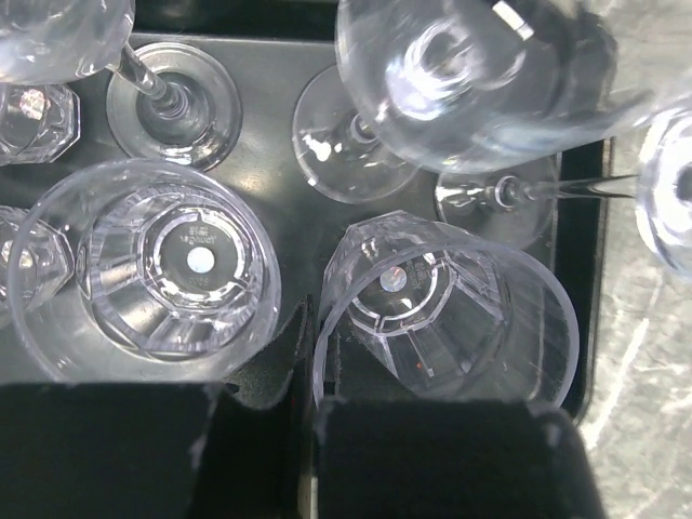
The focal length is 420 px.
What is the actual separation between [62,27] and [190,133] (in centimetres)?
12.9

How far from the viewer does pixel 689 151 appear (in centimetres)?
11.3

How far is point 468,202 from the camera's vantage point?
0.237 m

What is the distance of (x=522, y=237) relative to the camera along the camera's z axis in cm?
24.5

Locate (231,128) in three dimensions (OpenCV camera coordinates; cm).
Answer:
(-5.7, -6.8, 21.4)

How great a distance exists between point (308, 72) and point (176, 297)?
13.4 centimetres

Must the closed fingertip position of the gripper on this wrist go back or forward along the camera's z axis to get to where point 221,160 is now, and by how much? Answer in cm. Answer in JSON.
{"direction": "forward", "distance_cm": 6.7}

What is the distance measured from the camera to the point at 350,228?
0.744 ft

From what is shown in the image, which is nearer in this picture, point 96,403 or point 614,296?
point 96,403

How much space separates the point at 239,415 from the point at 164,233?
19.1cm

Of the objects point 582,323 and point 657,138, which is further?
point 582,323

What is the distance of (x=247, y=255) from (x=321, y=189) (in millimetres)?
52

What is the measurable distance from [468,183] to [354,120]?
72mm

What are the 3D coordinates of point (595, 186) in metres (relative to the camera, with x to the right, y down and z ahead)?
(0.094, -0.028, 0.157)

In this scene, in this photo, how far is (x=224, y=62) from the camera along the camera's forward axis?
210 mm

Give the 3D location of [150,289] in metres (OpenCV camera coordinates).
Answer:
(-0.098, 0.014, 0.213)

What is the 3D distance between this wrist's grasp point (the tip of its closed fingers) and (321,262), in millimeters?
84

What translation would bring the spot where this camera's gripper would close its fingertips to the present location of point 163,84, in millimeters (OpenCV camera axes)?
(-68, -90, 23)

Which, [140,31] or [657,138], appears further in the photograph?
[140,31]

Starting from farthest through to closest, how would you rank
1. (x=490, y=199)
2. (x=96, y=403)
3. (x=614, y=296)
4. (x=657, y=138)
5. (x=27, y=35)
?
(x=614, y=296) → (x=490, y=199) → (x=657, y=138) → (x=27, y=35) → (x=96, y=403)

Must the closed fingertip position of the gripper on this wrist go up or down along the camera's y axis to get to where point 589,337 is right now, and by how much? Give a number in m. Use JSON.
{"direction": "down", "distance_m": 0.025}

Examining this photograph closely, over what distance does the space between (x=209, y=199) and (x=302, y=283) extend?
66 millimetres

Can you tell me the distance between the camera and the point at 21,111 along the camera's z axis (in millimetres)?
180

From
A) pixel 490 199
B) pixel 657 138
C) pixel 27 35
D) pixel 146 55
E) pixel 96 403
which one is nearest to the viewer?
pixel 96 403

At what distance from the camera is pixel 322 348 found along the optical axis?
0.102 m

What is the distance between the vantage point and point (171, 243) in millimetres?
215

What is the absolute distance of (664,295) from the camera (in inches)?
10.50
